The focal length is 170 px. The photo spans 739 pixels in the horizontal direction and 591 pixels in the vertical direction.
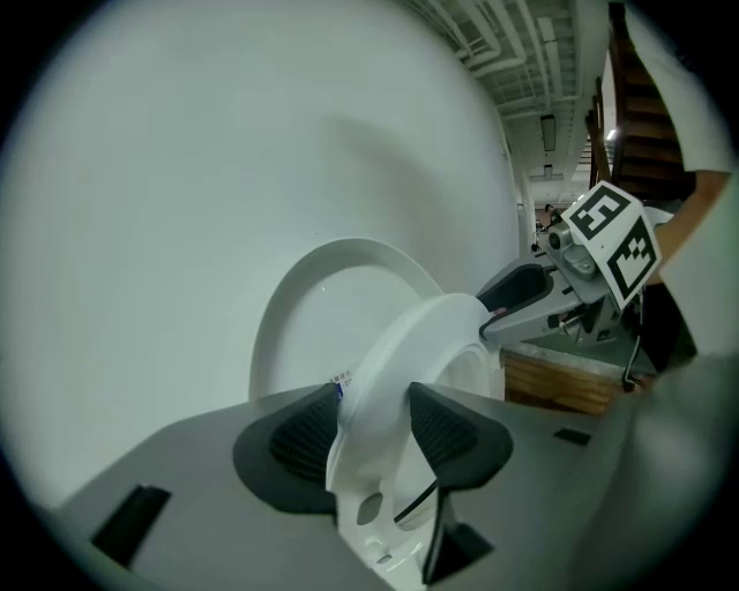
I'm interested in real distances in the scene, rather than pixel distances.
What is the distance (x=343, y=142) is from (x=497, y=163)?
1.371 m

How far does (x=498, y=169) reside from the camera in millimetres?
952

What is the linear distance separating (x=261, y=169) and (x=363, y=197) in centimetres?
18.2

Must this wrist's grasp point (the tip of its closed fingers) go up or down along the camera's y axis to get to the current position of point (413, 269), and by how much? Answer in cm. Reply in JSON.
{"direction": "up", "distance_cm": 9.9}

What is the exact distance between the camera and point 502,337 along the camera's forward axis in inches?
5.70

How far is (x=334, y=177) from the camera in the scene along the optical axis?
0.267 m

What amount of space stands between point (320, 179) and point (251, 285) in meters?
0.201

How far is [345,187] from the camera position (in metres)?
0.283

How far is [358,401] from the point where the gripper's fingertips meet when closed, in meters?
0.030

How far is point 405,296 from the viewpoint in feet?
1.050

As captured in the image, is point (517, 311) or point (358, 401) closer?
point (358, 401)

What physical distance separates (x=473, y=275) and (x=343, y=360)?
66.6 centimetres

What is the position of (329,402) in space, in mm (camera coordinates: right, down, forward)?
(-23, 56, 84)

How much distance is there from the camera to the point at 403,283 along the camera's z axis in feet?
1.047

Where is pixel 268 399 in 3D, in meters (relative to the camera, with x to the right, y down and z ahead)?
(-0.045, 0.045, 0.063)

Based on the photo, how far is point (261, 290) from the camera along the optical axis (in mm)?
219

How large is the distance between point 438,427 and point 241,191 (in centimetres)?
31.9

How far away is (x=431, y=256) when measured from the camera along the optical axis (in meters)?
0.466

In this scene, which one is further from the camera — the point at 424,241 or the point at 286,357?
the point at 424,241

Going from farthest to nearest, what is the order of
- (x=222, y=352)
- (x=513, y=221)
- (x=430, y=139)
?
(x=513, y=221) > (x=430, y=139) > (x=222, y=352)

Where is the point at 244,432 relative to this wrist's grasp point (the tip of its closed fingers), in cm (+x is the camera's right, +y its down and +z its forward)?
(-4.7, -1.2, -7.2)

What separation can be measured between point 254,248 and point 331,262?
0.364ft

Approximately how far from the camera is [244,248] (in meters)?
0.202

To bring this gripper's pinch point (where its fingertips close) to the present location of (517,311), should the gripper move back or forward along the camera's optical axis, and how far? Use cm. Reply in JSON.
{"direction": "forward", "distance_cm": 3.1}

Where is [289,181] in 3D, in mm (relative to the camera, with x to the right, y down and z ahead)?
(-127, -175, 224)

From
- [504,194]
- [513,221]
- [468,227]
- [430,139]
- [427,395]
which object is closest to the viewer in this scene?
[427,395]

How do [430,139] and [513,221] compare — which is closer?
[430,139]
